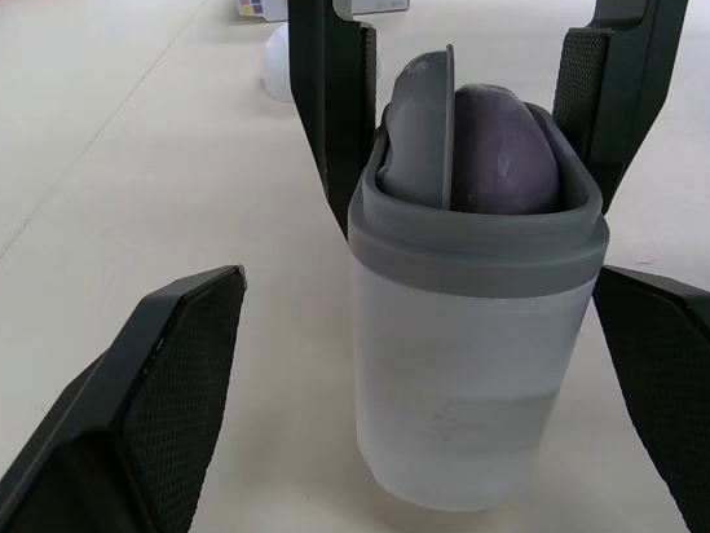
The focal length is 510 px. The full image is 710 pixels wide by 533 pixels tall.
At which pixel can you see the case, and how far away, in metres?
(477, 370), 0.082 metres

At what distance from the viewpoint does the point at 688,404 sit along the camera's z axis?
0.230ft

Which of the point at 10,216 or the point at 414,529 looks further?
the point at 10,216

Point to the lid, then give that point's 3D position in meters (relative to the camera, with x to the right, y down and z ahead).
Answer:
[420, 126], at (0.010, -0.021, 0.075)

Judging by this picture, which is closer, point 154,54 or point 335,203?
point 335,203

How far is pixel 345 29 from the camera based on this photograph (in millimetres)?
93

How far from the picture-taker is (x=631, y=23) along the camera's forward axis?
8.5 cm

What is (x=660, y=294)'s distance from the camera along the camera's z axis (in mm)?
77

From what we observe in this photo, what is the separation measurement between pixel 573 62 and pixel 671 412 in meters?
0.067

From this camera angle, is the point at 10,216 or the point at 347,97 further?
the point at 10,216

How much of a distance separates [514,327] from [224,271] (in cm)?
5.1

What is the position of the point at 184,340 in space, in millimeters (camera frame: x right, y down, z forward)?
(-24, 11, 73)

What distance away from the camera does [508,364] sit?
0.268ft

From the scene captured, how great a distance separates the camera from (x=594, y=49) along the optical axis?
0.088m

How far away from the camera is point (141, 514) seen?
64 millimetres

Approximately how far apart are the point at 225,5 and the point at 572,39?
1.056 feet

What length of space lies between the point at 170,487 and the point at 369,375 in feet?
0.129

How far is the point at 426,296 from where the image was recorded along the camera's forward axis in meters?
0.076

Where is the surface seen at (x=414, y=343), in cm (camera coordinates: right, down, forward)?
(1.0, 1.2, 8.2)
